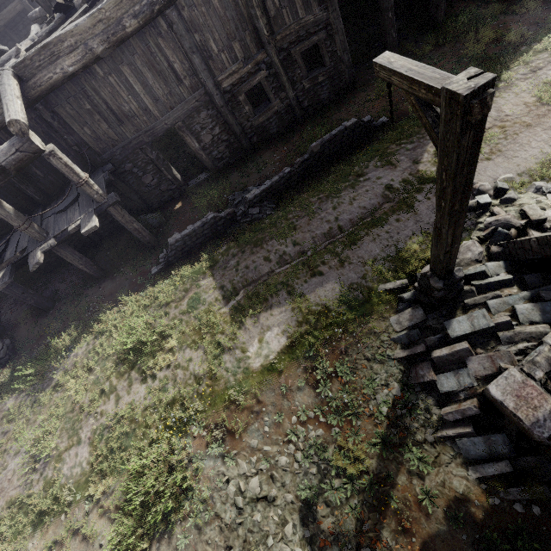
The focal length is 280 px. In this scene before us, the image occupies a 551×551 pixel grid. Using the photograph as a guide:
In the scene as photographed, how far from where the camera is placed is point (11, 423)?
8156mm

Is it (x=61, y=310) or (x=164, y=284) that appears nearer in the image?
(x=164, y=284)

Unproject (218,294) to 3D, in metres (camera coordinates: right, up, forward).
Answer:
(-1.71, -0.55, 8.23)

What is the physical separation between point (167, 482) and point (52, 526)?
3.36m

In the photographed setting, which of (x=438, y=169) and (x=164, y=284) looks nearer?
(x=438, y=169)

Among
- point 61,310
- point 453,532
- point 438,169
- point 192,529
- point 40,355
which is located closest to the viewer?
point 438,169

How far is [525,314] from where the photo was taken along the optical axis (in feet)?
16.0

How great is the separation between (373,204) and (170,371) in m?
7.36

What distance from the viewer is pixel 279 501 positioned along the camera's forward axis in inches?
208

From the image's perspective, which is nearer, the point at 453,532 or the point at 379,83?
the point at 453,532

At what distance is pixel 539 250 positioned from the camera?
16.7 feet

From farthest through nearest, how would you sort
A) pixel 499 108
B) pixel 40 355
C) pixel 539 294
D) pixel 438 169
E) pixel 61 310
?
pixel 61 310, pixel 40 355, pixel 499 108, pixel 539 294, pixel 438 169

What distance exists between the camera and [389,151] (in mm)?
8805

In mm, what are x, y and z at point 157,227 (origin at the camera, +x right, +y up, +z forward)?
(-4742, 1928, 11117)

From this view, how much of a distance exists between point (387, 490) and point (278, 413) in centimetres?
237

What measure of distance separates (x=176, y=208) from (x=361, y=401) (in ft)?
32.2

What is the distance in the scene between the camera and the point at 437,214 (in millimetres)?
3900

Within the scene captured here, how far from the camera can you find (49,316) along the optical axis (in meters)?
10.4

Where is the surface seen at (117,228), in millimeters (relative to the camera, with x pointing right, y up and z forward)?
(-6738, 2001, 11750)

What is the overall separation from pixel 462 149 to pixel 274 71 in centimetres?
956

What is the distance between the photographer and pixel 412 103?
317 centimetres

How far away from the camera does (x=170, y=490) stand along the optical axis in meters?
5.98

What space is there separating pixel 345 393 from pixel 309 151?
748 centimetres
